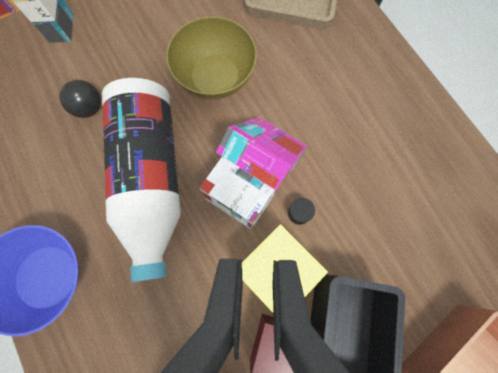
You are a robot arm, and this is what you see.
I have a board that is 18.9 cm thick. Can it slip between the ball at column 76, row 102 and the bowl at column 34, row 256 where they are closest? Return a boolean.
False
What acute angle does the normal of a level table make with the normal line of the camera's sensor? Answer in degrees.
14°.
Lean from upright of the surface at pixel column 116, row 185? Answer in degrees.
65°.
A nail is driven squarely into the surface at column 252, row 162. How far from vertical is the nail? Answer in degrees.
38°.
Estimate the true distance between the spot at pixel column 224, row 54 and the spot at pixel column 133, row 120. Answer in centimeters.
14.7 cm.
